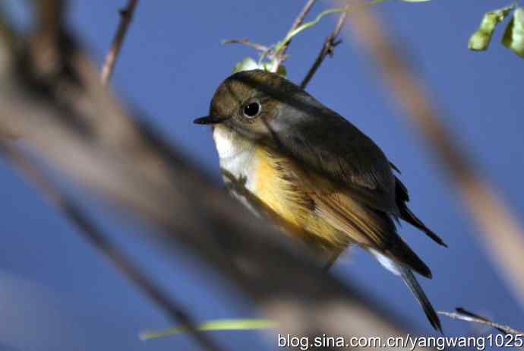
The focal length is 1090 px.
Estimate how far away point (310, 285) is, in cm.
19.8
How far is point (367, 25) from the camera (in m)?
0.20
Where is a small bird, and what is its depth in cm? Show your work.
Position in the image: (313, 175)
Edges: (217, 88), (440, 327)
Size in pixels = √((440 − 217)² + (327 − 88)²) = 327 px
Real size ≈ 12.8 cm
Depth = focal length × real size / size in pixels = 1090 × 12.8 / 327 = 42.7 cm
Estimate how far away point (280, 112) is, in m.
0.44
